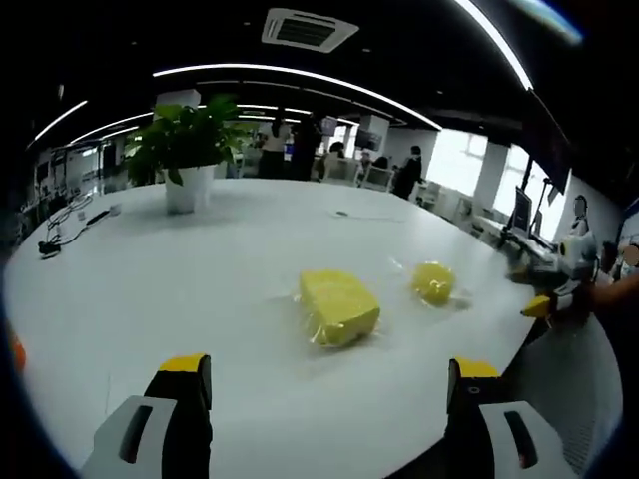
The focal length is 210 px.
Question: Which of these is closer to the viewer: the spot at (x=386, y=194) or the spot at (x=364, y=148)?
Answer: the spot at (x=386, y=194)

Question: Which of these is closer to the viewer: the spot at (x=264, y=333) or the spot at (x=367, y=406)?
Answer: the spot at (x=367, y=406)

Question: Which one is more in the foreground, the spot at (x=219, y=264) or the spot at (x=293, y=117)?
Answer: the spot at (x=219, y=264)

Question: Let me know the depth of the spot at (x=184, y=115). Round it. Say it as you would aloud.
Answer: thirty-two centimetres

